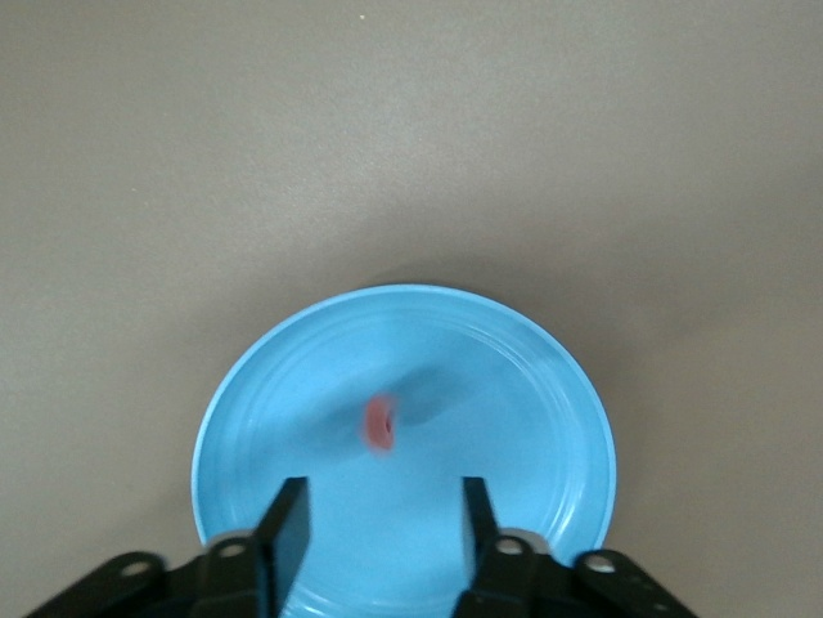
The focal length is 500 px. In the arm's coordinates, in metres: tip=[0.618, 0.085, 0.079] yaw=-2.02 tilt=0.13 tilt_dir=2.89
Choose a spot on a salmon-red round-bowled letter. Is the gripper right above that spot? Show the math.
Salmon-red round-bowled letter: at (382, 422)
Spot straight below the gripper: (389, 410)
Gap right in the image ≈ -0.004 m
Gap up in the image ≈ -0.006 m
Image right, in the arm's axes = (cos(yaw), sin(yaw)) = (cos(-2.02), sin(-2.02)) = (-0.434, -0.901)
Image up, in the arm's axes = (-sin(yaw), cos(yaw)) = (0.901, -0.434)
Move = gap right * image right + gap up * image up = -0.004 * (-0.434, -0.901) + (-0.006) * (0.901, -0.434) = (-0.004, 0.006) m
Target = tip + move = (0.618, 0.085) + (-0.004, 0.006) = (0.614, 0.091) m
Distance to move = sqrt((-0.004)^2 + 0.006^2) = 0.007 m
Lined up (within 0.02 m)? 0.007 < 0.02, so yes
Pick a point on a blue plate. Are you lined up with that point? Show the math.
Blue plate: at (515, 401)
Spot straight below the gripper: (389, 410)
Gap right in the image ≈ 0.061 m
Gap up in the image ≈ 0.002 m
Image right, in the arm's axes = (cos(yaw), sin(yaw)) = (cos(-2.02), sin(-2.02)) = (-0.434, -0.901)
Image up, in the arm's axes = (-sin(yaw), cos(yaw)) = (0.901, -0.434)
Move = gap right * image right + gap up * image up = 0.061 * (-0.434, -0.901) + 0.002 * (0.901, -0.434) = (-0.025, -0.056) m
Target = tip + move = (0.618, 0.085) + (-0.025, -0.056) = (0.593, 0.029) m
Distance to move = sqrt((-0.025)^2 + (-0.056)^2) = 0.061 m
Lined up (within 0.02 m)? 0.061 >= 0.02, so no
